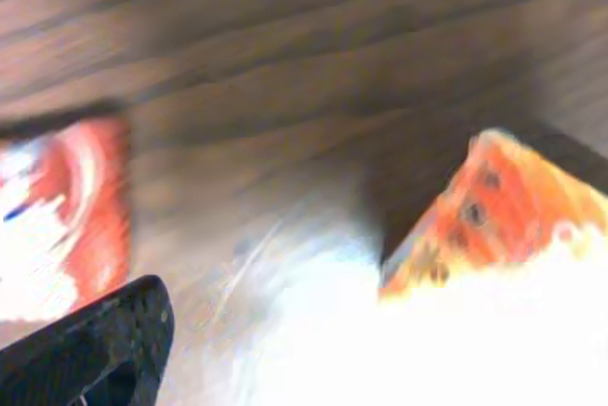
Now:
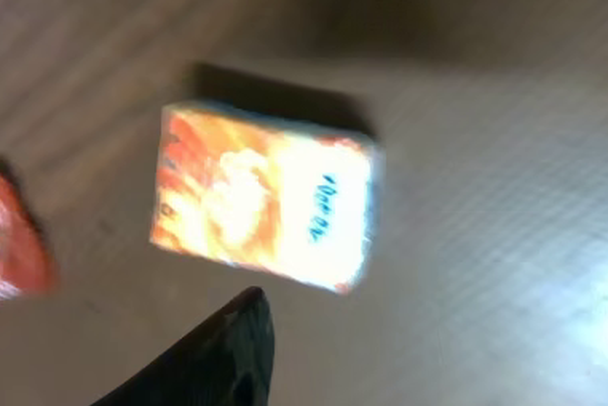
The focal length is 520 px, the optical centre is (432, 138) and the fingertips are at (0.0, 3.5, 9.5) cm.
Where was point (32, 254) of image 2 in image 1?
[116, 255]
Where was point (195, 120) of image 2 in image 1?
[522, 159]
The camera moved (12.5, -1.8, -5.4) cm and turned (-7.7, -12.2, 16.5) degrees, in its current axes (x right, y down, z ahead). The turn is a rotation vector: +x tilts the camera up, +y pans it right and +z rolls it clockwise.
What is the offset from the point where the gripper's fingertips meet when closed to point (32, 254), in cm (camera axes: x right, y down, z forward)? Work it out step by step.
Same point in image 1: (116, 255)
Lens distortion: small
Corrected for the turn = (116, 255) rotated by (7.7, 12.2, -16.5) degrees = (287, 237)
Shift in x = 287 - 32 = 255 px
Pixels from centre = 287 - 432 = -145 px
Depth = (focal length * move right - pixels from centre * move ahead) / shift = (520 * 12.5 - (-145) * (-5.4)) / 255 = (6500 - 783) / 255 = 5717 / 255 = 22.4 cm
Right of the camera ~ -17.5 cm
Down from the camera ~ 5.1 cm
From the fingertips = (right, down, depth) - fingertips = (-17.5, 5.1, 22.4) - (0.0, 3.5, 9.5) = (-17.5, 1.6, 12.9) cm
Between the fingers? no
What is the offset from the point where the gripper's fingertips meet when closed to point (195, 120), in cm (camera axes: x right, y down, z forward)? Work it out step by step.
Same point in image 1: (522, 159)
Lens distortion: small
Corrected for the turn = (522, 159) rotated by (7.7, 12.2, -16.5) degrees = (634, 44)
Shift in x = 634 - 195 = 439 px
Pixels from centre = 634 - 432 = 202 px
Depth = (focal length * move right - pixels from centre * move ahead) / shift = (520 * 12.5 - 202 * (-5.4)) / 439 = (6500 - (-1090.8)) / 439 = 7590.8 / 439 = 17.3 cm
Right of the camera = (x - centre x) * depth / focal length = (195 - 432) * 17.3 / 520 = -7.9 cm
Down from the camera = (y - centre y) * depth / focal length = (120 - 138) * 17.3 / 520 = -0.6 cm
From the fingertips = (right, down, depth) - fingertips = (-7.9, -0.6, 17.3) - (0.0, 3.5, 9.5) = (-7.9, -4.1, 7.8) cm
Between the fingers? no
